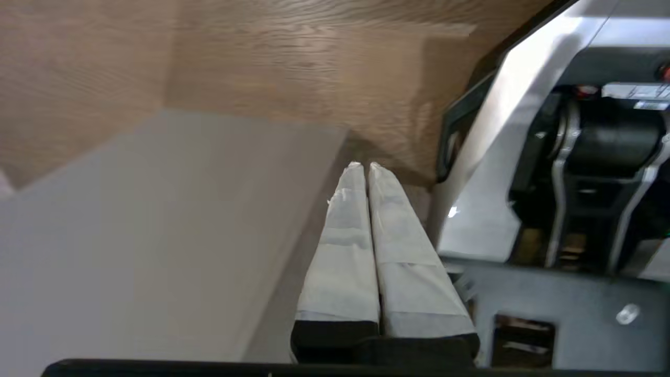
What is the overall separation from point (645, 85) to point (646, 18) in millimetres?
99

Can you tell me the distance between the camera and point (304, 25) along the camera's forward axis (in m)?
0.797

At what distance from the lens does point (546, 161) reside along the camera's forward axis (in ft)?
1.987

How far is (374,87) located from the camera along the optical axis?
33.15 inches

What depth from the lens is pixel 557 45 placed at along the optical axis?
1.656ft

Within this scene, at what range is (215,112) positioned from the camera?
0.983 meters

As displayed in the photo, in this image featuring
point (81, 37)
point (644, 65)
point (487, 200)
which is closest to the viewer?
point (644, 65)

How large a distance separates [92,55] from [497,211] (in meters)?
1.164

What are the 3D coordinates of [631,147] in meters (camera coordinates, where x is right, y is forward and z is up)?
(0.507, 0.575, 0.082)

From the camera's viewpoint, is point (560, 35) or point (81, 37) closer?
point (560, 35)

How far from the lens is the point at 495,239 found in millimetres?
705

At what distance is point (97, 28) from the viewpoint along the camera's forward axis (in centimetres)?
93.5

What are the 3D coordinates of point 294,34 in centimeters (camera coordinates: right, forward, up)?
(-9.5, 81.4, 38.4)

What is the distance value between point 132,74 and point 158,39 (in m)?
0.168

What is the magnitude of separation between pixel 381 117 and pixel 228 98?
430 millimetres

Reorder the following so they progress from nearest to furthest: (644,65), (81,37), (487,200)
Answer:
(644,65) < (487,200) < (81,37)

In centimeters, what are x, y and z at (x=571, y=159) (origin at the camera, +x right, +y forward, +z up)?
(42.0, 59.9, 6.3)

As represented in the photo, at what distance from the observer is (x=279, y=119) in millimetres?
952

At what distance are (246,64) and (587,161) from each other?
31.00 inches

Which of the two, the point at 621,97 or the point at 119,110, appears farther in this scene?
the point at 119,110

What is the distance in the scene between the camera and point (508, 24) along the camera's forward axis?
703mm

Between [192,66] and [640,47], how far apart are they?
3.111ft

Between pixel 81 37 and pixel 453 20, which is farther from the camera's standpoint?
pixel 81 37
